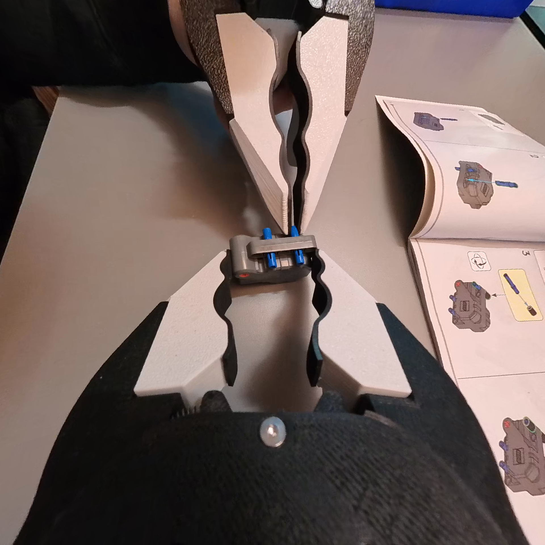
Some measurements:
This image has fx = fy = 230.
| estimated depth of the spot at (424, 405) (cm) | 6 |
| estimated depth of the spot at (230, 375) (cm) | 8 |
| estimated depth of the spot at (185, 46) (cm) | 14 |
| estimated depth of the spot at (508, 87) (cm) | 27 |
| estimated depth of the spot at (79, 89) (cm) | 21 |
